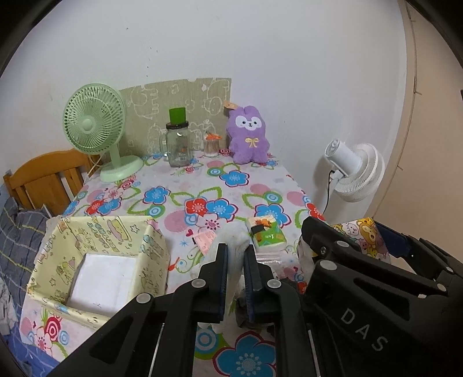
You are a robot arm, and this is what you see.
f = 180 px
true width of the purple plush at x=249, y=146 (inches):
4.6
